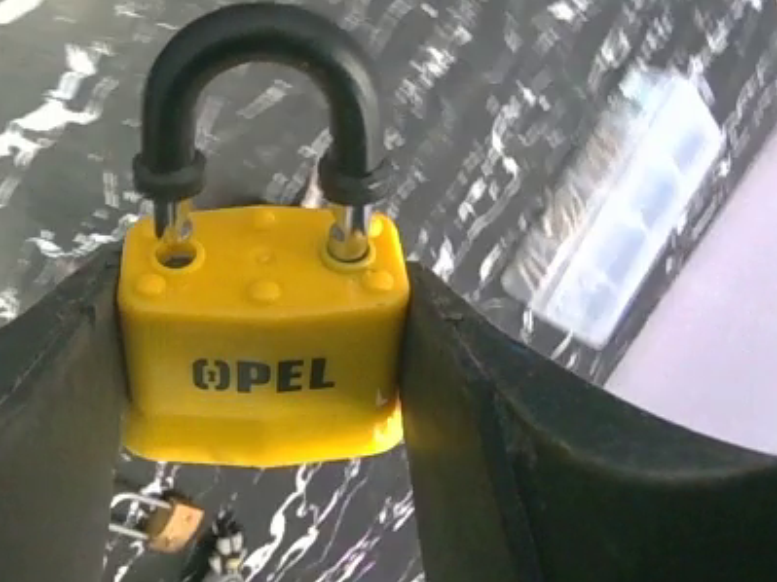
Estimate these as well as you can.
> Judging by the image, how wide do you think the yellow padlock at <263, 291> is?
1.7 inches
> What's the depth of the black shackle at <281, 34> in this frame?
4.2 inches
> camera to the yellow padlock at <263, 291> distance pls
4.8 inches
